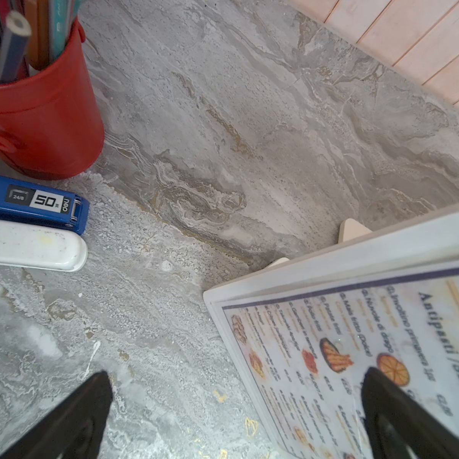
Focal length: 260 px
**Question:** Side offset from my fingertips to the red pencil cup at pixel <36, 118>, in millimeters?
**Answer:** Roughly 123 mm to the left for the red pencil cup at pixel <36, 118>.

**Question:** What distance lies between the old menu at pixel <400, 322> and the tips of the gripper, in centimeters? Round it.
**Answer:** 8 cm, roughly.

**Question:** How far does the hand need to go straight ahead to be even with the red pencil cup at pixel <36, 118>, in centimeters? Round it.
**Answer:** Still 11 cm.

